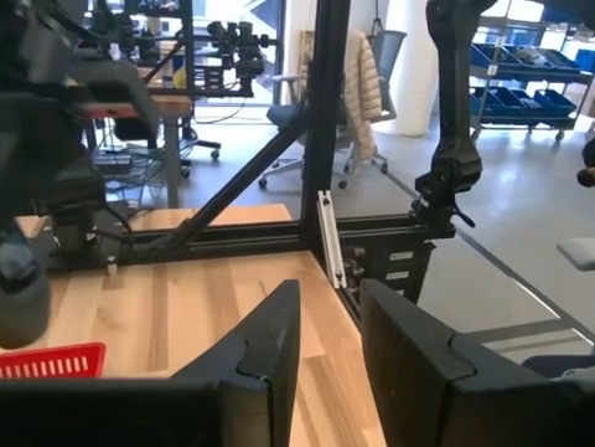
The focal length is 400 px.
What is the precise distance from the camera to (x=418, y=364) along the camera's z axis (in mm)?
67

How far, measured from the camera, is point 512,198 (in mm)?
3221

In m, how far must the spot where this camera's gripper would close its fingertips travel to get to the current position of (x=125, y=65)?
0.200

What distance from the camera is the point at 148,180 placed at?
2719mm

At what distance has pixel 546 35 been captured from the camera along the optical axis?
4352 millimetres

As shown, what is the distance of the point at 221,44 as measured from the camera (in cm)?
210.4

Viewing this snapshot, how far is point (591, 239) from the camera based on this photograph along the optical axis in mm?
873

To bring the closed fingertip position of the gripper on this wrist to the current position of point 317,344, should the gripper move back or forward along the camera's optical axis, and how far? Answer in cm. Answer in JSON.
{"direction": "forward", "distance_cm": 37.2}

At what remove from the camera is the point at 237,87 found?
1909mm

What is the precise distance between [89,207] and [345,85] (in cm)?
244.7

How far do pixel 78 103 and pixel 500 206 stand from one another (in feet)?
10.755

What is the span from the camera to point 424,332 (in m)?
0.074

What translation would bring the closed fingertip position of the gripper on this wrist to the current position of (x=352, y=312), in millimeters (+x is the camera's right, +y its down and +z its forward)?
(64, 100, 432)

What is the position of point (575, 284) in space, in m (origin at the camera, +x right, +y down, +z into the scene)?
(1.499, 0.331, 2.135)

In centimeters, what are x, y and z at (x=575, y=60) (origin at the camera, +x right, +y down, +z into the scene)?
(317.1, -185.8, 453.2)

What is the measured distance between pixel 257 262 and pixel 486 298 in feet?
5.601

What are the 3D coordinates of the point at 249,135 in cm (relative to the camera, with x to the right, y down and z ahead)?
(-49.2, -89.9, 414.7)

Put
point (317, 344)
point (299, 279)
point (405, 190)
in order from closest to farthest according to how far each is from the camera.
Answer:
point (317, 344), point (299, 279), point (405, 190)

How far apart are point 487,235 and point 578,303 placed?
0.722 meters

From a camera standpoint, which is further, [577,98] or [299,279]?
[577,98]

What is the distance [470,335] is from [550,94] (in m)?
4.080

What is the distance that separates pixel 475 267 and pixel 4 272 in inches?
92.10

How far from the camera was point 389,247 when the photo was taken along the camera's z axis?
2.338 feet

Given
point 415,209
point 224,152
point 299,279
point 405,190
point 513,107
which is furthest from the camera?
point 513,107

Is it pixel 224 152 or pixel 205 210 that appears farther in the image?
pixel 224 152

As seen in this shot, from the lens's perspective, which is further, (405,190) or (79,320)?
(405,190)

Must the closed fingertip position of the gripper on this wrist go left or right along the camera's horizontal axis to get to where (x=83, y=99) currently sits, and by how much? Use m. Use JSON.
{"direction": "left", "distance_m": 0.134}
